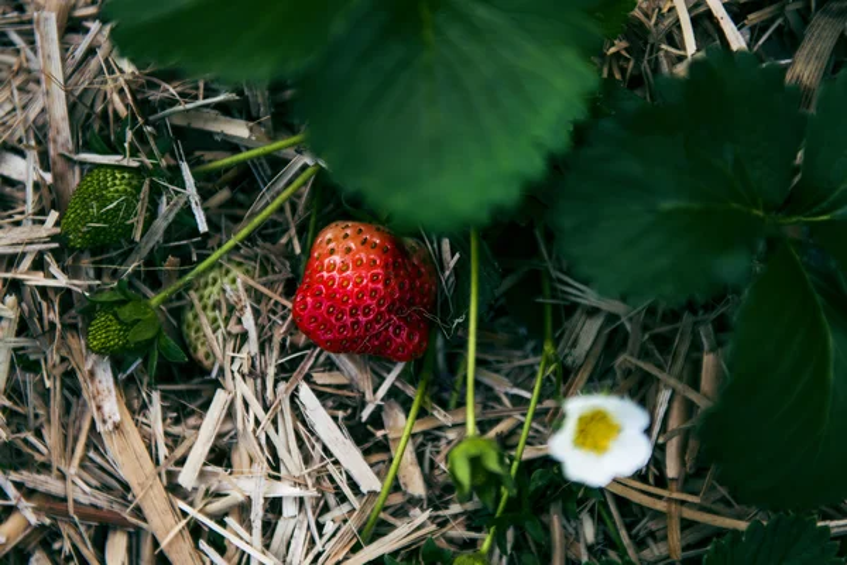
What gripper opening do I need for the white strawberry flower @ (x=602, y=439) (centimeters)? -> Approx. 2.6 centimeters
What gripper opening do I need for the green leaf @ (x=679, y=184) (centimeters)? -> Approx. 6.2 centimeters
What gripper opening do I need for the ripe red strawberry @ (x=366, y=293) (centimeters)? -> Approx. 3.5 centimeters
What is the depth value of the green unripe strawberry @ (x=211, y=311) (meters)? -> Approx. 0.338 meters
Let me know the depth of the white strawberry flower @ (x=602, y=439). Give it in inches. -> Approx. 12.4 inches
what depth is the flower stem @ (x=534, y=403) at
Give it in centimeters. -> Approx. 31.5 centimeters
